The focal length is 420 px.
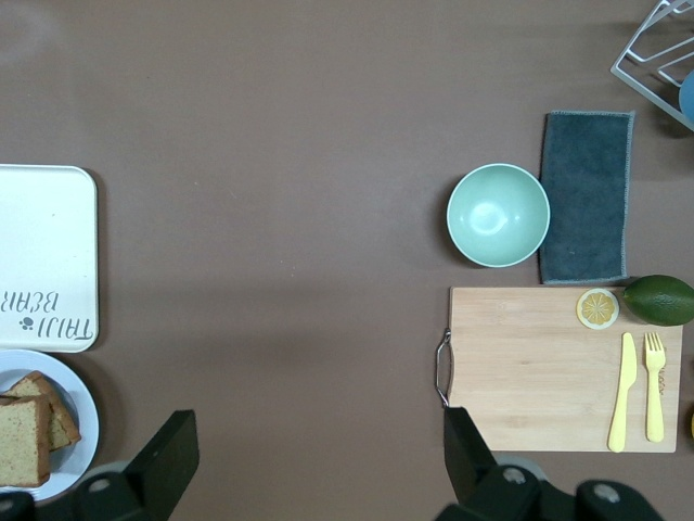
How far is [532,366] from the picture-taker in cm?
59.3

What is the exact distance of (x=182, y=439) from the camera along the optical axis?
136 millimetres

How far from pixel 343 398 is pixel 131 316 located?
32.9 cm

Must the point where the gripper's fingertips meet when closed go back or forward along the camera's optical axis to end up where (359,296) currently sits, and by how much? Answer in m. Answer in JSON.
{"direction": "forward", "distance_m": 0.435}

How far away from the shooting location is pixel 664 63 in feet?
1.898

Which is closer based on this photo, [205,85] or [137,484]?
[137,484]

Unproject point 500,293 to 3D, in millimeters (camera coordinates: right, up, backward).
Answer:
(211, -44, -587)

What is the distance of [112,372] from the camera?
0.610 m

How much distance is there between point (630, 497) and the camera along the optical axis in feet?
0.304

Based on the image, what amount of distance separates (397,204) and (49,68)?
1.717 feet

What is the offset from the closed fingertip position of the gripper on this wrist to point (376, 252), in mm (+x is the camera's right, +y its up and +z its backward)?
(49, 74, -431)

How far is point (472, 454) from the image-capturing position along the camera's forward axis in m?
0.116

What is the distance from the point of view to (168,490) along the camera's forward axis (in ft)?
0.409

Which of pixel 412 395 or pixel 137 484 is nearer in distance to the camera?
pixel 137 484

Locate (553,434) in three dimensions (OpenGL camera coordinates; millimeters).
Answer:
(294, -248, -599)

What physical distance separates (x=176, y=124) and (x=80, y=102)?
0.139 metres

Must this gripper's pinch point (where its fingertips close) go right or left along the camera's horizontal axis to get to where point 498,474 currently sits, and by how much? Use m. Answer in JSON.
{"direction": "right", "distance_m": 0.049}

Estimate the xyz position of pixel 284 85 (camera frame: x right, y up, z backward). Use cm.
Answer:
(-9.0, 24.6, -58.1)

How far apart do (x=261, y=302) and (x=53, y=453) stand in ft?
1.197

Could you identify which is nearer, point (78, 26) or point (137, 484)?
point (137, 484)

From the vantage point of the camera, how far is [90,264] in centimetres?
59.5

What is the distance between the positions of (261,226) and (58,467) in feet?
1.472

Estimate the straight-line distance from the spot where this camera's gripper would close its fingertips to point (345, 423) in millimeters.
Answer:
480

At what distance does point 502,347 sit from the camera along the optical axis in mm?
592

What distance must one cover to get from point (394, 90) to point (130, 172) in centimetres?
38.8
